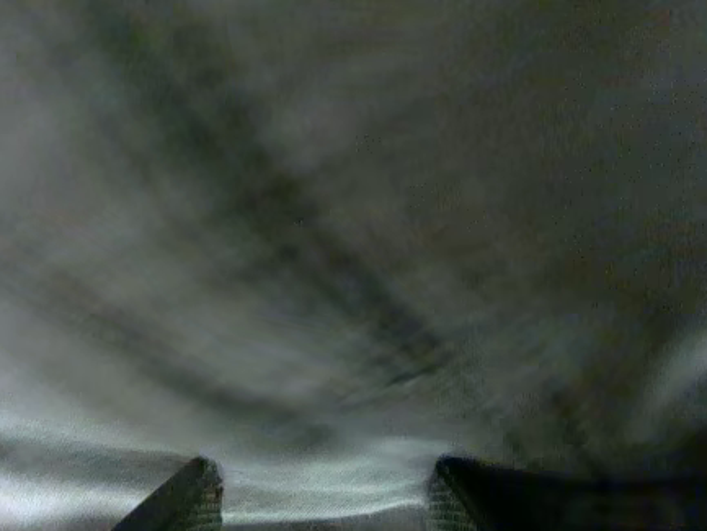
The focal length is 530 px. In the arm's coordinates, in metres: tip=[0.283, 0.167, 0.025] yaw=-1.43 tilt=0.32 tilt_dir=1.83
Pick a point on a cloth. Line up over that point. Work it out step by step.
Cloth: pixel (330, 245)
Where the gripper would land: (339, 451)
Gap right in the image ≈ -0.002 m
Gap up in the image ≈ 0.043 m
Image right, in the arm's axes = (cos(yaw), sin(yaw)) = (cos(-1.43), sin(-1.43)) = (0.140, -0.990)
Image up, in the arm's axes = (-sin(yaw), cos(yaw)) = (0.990, 0.140)
Move = gap right × image right + gap up × image up = -0.002 × (0.140, -0.990) + 0.043 × (0.990, 0.140) = (0.042, 0.008) m
New position = tip + move = (0.283, 0.167) + (0.042, 0.008) = (0.325, 0.175) m
Length of the move = √(0.042² + 0.008²) = 0.043 m
Lined up already (within 0.02 m)? 0.043 ≥ 0.02, so no
